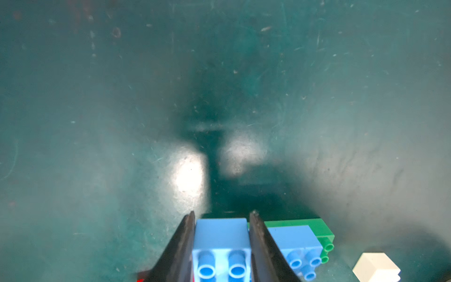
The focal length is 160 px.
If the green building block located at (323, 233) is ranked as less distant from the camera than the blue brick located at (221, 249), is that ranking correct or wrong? wrong
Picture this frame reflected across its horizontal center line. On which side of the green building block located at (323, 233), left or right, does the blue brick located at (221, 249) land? left
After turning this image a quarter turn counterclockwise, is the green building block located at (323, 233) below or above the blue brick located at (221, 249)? above
